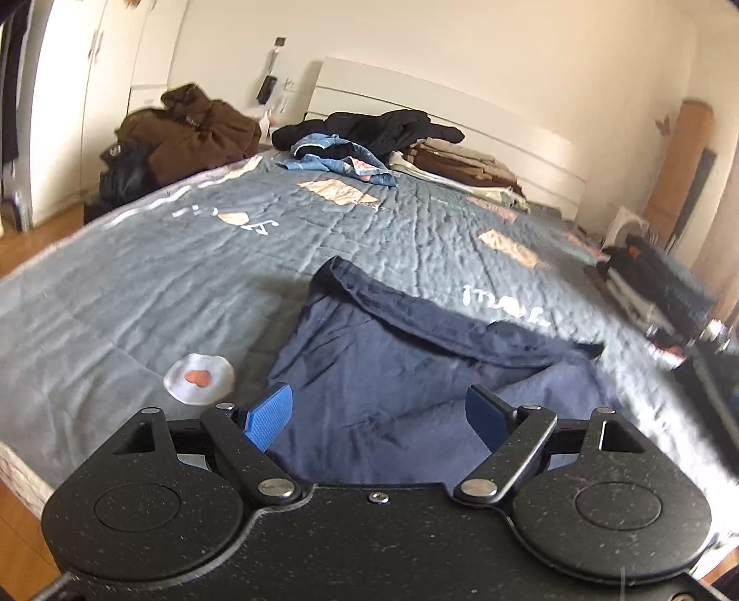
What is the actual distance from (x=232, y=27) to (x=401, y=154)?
5.057ft

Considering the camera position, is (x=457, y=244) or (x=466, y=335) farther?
(x=457, y=244)

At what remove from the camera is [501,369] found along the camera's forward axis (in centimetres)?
44.2

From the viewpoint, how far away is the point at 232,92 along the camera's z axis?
1.783m

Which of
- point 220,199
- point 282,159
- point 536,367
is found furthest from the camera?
point 282,159

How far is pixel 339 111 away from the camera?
1747mm

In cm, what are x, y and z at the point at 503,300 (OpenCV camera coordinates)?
(25.2, -0.9, 66.5)

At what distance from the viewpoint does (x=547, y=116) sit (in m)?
1.678

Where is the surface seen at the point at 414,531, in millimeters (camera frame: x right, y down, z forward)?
(7, 41, 53)

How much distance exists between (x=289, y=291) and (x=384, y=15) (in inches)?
77.58

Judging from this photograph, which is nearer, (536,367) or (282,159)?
(536,367)

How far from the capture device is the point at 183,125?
99.9 centimetres

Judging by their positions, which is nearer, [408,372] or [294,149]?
[408,372]

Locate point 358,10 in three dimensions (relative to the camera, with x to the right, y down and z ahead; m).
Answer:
(-0.114, -1.740, 1.489)

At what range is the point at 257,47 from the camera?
5.360 feet

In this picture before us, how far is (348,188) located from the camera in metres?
1.021

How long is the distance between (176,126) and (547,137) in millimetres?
1934

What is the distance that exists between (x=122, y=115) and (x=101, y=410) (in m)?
2.219

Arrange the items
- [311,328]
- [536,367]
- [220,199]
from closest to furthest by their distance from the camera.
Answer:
[311,328] → [536,367] → [220,199]

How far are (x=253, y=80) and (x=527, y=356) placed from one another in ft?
7.253

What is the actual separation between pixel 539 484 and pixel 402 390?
303 mm

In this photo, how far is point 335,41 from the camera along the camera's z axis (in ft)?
5.246

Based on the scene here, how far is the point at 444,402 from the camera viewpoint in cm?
35.9
